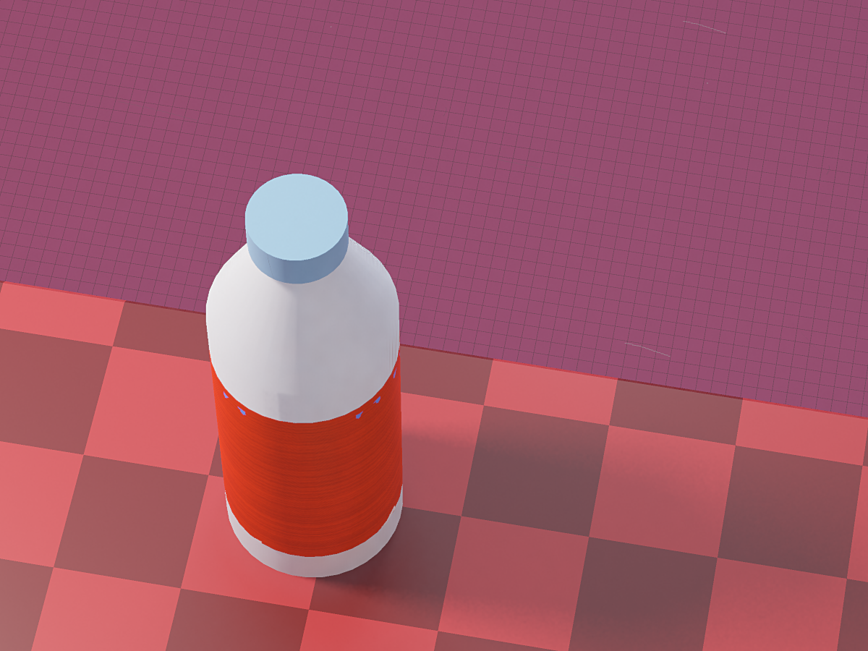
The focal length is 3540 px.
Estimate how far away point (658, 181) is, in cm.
231.5
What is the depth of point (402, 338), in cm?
225.4
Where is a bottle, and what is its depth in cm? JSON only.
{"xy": [307, 384], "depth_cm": 106.2}
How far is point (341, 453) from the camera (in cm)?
110.0
